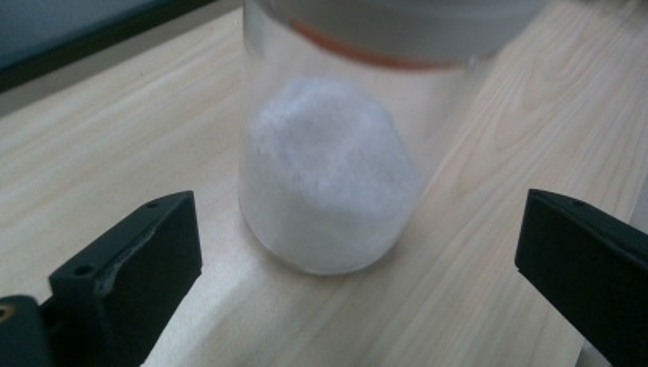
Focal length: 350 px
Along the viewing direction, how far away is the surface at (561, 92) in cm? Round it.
24
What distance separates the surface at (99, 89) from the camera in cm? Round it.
19
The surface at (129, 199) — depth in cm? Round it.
16
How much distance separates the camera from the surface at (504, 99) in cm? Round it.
23
